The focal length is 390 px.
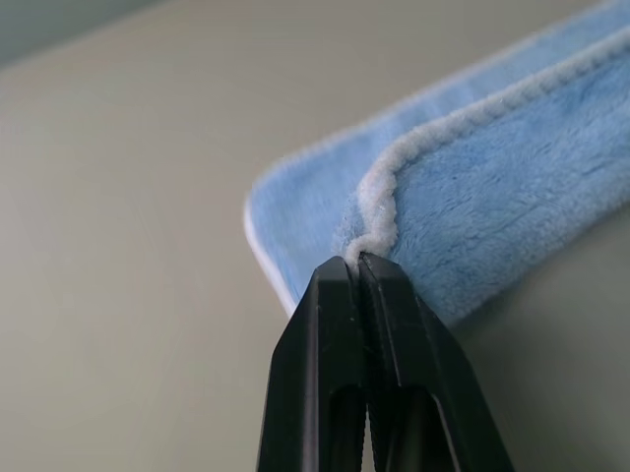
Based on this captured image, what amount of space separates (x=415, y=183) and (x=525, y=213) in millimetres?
32

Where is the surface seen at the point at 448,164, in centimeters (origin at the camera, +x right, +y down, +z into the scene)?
(4.1, -2.2, 11.8)

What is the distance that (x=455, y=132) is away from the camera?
0.404 feet

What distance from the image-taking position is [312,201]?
14.0cm

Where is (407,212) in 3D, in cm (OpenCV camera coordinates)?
(2.6, -0.7, 11.0)

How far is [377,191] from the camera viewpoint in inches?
4.40

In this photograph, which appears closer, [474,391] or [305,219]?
[474,391]

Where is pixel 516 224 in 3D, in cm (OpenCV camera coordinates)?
(5.7, -0.4, 11.0)

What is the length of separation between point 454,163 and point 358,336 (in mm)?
74

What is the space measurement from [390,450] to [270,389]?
23 mm

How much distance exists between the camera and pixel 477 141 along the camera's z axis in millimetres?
121

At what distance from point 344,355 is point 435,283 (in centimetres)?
5.0

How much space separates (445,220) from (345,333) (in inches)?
2.26

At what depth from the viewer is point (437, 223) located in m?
0.109

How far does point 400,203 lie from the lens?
4.41 inches

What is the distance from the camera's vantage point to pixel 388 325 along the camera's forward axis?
6.7 cm

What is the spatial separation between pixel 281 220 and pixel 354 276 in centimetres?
5.3

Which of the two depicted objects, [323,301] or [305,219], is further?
[305,219]

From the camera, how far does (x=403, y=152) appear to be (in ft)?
0.390

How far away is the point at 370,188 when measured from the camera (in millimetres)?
114
